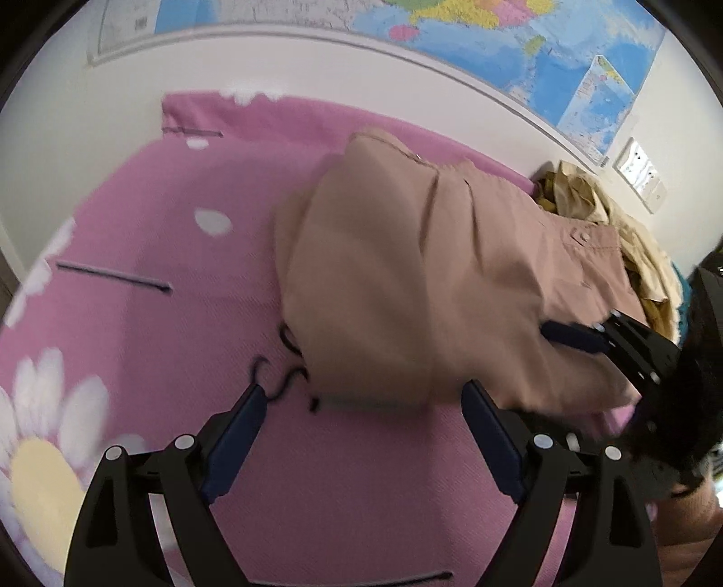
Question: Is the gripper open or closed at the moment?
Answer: It is open.

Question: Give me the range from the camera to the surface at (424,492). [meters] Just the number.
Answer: 0.109

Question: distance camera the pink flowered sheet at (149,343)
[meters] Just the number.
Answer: 0.109

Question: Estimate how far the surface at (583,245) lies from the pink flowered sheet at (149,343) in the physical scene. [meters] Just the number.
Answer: 0.420

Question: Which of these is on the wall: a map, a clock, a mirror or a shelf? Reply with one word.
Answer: Map

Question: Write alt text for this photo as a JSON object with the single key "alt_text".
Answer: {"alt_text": "A crumpled tan garment on a pink flowered cover, with black gripper fingers in front and a colourful map on the wall behind."}

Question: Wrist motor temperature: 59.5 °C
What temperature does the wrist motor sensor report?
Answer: The wrist motor sensor reports 59.5 °C.

